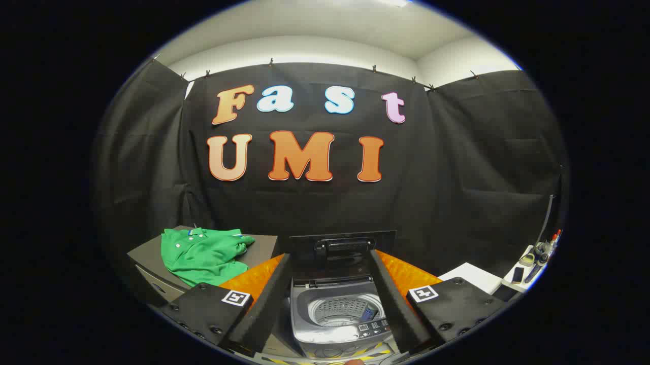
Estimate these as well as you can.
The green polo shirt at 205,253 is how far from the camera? Approximately 248 millimeters.
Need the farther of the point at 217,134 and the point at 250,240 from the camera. The point at 217,134.
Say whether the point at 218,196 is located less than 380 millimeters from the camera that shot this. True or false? False.
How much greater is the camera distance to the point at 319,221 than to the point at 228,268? Approximately 780 millimeters.
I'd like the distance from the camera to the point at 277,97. Approximately 877 millimeters.
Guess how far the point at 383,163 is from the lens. Approximately 1032 millimeters.
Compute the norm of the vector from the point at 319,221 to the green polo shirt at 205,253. Approximately 805 millimeters.
